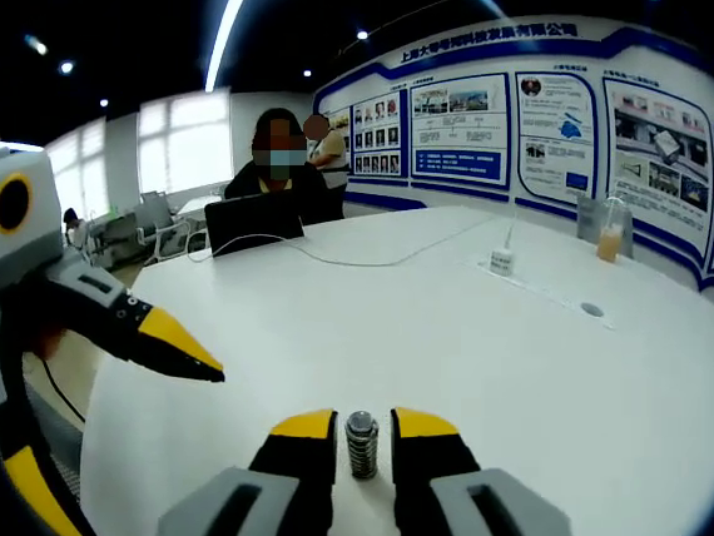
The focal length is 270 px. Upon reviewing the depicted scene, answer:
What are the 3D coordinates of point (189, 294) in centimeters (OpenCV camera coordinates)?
(-26.6, 3.8, 35.6)

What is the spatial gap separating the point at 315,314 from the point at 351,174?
381.2cm

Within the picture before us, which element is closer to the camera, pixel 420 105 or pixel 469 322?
pixel 469 322

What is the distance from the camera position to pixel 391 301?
324 mm

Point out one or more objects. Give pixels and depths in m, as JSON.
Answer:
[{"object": "small coiled spring", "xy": [361, 446], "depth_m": 0.102}, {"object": "laptop", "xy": [257, 221], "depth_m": 0.555}]

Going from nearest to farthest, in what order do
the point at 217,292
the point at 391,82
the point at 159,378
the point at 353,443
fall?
1. the point at 353,443
2. the point at 159,378
3. the point at 217,292
4. the point at 391,82

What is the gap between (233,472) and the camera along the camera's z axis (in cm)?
4.4

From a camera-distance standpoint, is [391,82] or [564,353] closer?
[564,353]

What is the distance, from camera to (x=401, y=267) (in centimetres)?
42.7

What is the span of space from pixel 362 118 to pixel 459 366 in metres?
3.682

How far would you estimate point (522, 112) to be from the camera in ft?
4.991

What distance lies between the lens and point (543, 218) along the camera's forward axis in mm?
1696

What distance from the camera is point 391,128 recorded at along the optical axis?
111.74 inches

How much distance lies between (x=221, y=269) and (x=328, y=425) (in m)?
0.449

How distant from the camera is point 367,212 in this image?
146.36 inches

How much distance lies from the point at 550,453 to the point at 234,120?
501.3 cm

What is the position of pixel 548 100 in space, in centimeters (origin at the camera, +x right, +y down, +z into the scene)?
(142.3, -131.5, 129.7)

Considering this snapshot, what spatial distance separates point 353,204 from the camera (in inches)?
156.74
